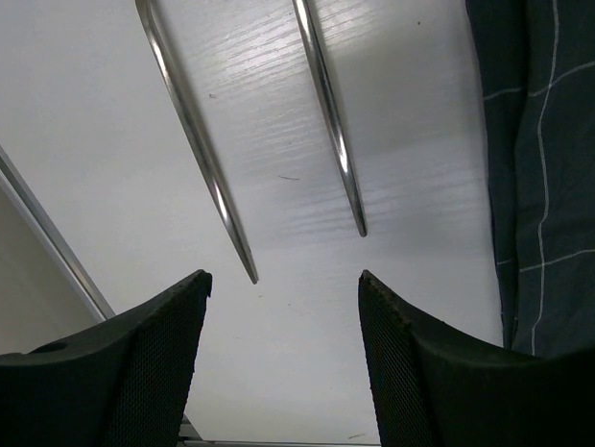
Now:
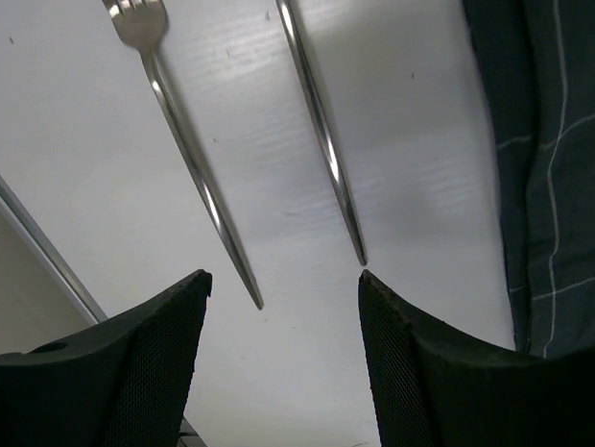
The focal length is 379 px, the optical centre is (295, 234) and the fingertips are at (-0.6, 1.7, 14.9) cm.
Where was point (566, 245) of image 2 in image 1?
[556, 211]
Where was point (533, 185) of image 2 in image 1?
[522, 139]
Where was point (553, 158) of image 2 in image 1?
[543, 110]
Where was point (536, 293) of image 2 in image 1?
[524, 264]
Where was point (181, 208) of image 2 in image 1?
[186, 198]
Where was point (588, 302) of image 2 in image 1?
[580, 278]
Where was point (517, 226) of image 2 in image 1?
[506, 189]
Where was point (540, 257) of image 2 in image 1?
[529, 223]
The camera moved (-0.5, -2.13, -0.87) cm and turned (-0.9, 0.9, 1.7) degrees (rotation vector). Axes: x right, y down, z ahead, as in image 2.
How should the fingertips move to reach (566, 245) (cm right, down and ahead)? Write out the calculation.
Match in image 1: (556, 211)
Lens distortion: small
Corrected for the turn = (556, 211) rotated by (0.9, -0.9, -1.7) degrees = (547, 198)
Parallax in y = 198 - 245 = -47 px
Pixels from centre = 198 - 234 = -36 px
Depth = (focal length * move down - pixels from centre * move ahead) / parallax = (379 * (-2.13) - (-36) * (-0.87)) / (-47) = (-807.27 - 31.32) / (-47) = -838.59 / (-47) = 17.8 cm
Right of the camera ≈ 12.9 cm
Down from the camera ≈ 0.5 cm
Offset = (right, down, depth) - fingertips = (12.9, 0.5, 17.8) - (-0.6, 1.7, 14.9) = (13.5, -1.2, 2.9) cm
Between the fingers? no
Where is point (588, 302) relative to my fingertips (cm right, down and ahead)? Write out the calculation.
Match in image 1: (580, 278)
Lens distortion: small
Corrected for the turn = (580, 278) rotated by (0.9, -0.9, -1.7) degrees = (571, 263)
Parallax in y = 263 - 302 = -39 px
Pixels from centre = 263 - 234 = 29 px
Depth = (focal length * move down - pixels from centre * move ahead) / parallax = (379 * (-2.13) - 29 * (-0.87)) / (-39) = (-807.27 - (-25.23)) / (-39) = -782.04 / (-39) = 20.1 cm
Right of the camera ≈ 15.8 cm
Down from the camera ≈ 3.7 cm
Offset = (right, down, depth) - fingertips = (15.8, 3.7, 20.1) - (-0.6, 1.7, 14.9) = (16.4, 2.0, 5.2) cm
Between the fingers? no
